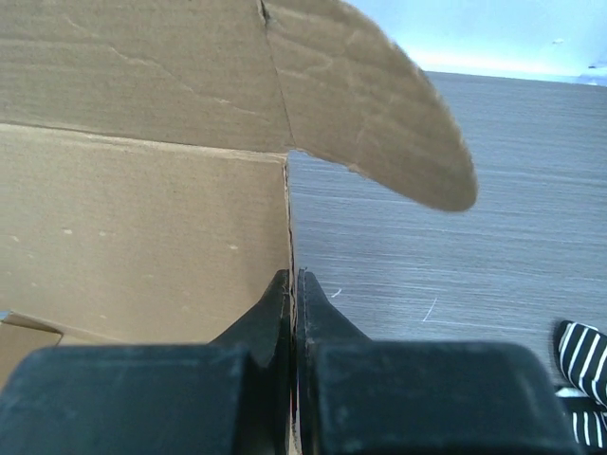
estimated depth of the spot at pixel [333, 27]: 74 mm
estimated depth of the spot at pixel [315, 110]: 92 mm
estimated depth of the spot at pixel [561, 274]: 379 mm
